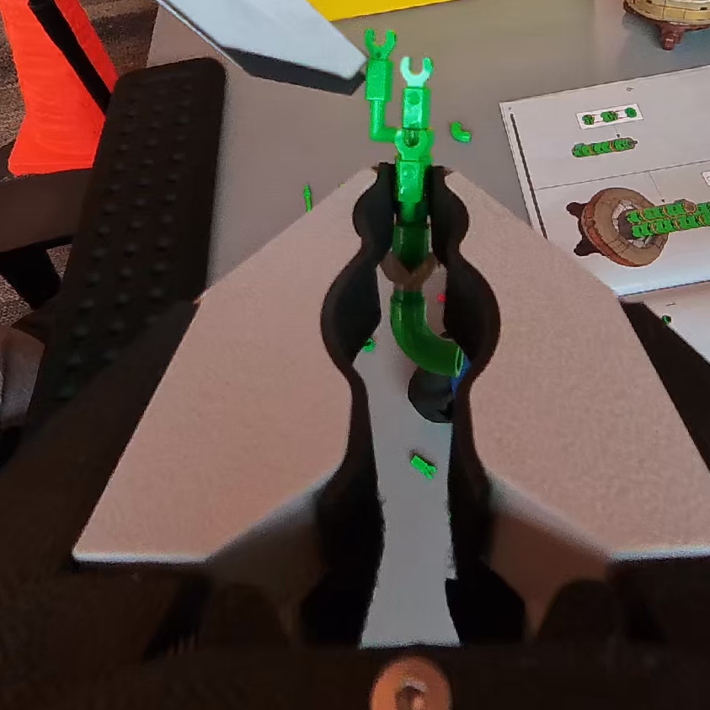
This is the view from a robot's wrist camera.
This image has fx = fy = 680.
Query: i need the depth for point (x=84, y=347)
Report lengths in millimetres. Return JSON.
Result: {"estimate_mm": 461}
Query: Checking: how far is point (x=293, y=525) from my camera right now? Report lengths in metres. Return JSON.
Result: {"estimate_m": 0.073}
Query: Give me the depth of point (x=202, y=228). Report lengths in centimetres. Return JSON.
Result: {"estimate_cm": 49.9}
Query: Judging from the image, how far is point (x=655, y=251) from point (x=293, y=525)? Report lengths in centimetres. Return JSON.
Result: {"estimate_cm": 40.1}
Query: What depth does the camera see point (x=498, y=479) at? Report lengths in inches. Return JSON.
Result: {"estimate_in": 2.9}
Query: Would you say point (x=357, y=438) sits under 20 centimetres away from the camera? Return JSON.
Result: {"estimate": true}
